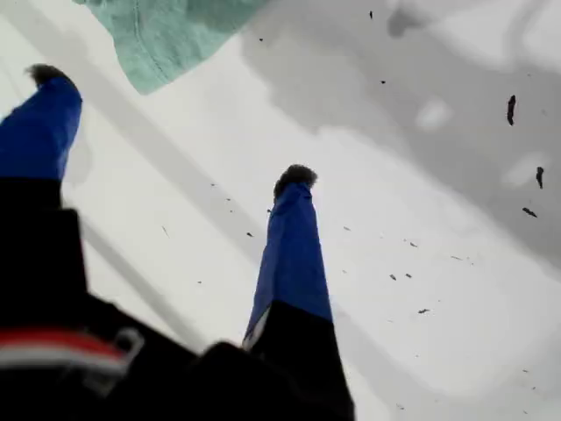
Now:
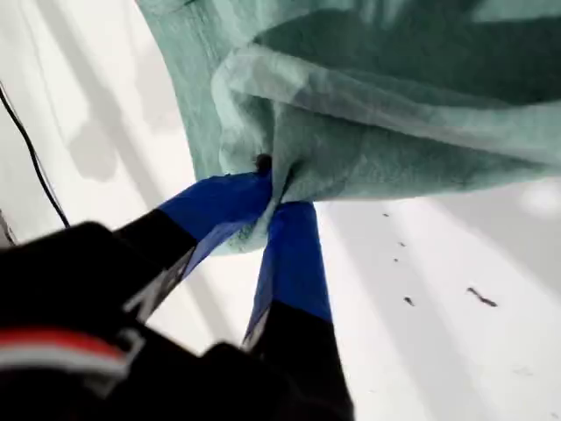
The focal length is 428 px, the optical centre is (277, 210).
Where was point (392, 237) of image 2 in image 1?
[204, 158]
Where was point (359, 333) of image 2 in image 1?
[230, 246]
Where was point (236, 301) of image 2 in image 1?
[162, 270]
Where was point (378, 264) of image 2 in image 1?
[209, 183]
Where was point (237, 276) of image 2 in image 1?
[152, 247]
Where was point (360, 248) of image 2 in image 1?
[196, 177]
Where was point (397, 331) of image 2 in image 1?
[244, 229]
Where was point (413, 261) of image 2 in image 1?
[222, 170]
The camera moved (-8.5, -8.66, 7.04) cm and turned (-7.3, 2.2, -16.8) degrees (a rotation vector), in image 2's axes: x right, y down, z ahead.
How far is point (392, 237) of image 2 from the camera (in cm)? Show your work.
In image 1: (204, 158)
Lens distortion: small
Without the rotation = (204, 158) rotated by (7.3, -2.2, 16.8) degrees = (212, 79)
Parallax in x = 212 - 392 = -180 px
Pixels from centre = 212 - 277 = -65 px
Depth = (focal length × move right - pixels from centre × move ahead) / parallax = (428 × (-8.5) - (-65) × 7.04) / (-180) = (-3638 - (-457.6)) / (-180) = -3180.4 / (-180) = 17.7 cm
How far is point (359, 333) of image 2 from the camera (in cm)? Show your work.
In image 1: (230, 246)
Lens distortion: small
Without the rotation = (230, 246) rotated by (7.3, -2.2, 16.8) degrees = (213, 175)
Parallax in y = 175 - 333 = -158 px
Pixels from centre = 175 - 210 = -35 px
Depth = (focal length × move down - pixels from centre × move ahead) / parallax = (428 × (-8.66) - (-35) × 7.04) / (-158) = (-3706.48 - (-246.4)) / (-158) = -3460.08 / (-158) = 21.9 cm
